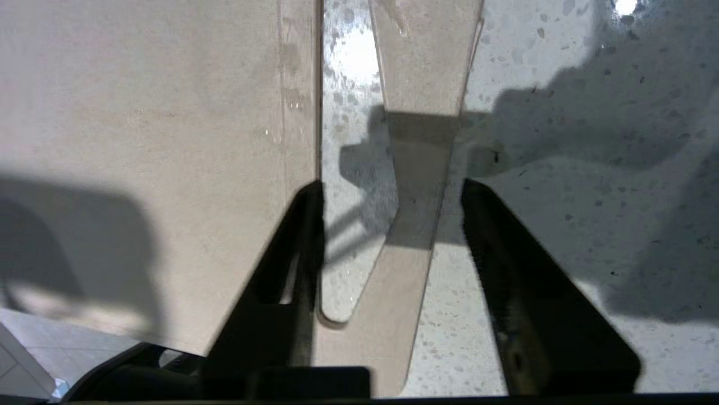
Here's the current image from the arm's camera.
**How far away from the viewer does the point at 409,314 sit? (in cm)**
17.4cm

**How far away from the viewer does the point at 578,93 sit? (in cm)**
11.4cm

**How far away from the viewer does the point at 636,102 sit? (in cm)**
11.1cm

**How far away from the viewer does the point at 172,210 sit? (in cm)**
17.2cm

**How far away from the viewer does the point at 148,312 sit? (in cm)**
20.9cm

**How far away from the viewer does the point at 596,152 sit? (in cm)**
12.0cm

